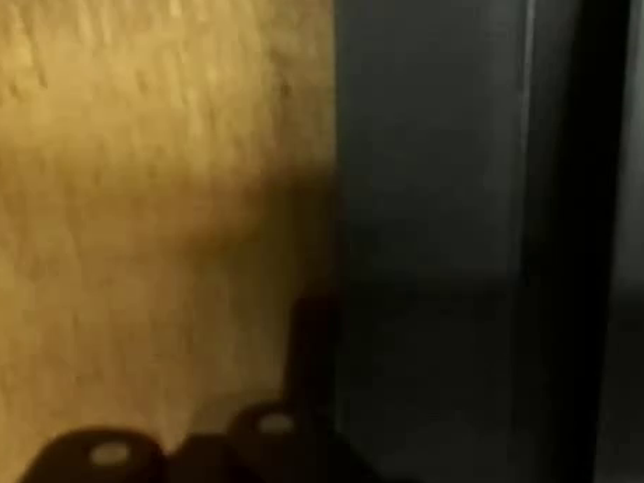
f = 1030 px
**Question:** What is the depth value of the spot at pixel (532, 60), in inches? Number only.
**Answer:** 5.2

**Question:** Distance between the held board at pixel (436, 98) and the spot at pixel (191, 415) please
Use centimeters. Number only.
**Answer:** 7.3

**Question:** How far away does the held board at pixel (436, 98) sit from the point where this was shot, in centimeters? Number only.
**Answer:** 12.7

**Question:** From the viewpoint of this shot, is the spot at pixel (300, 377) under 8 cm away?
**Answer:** no

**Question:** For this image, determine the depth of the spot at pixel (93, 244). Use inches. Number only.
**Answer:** 6.2

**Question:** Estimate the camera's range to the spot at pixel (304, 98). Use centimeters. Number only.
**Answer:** 15.2

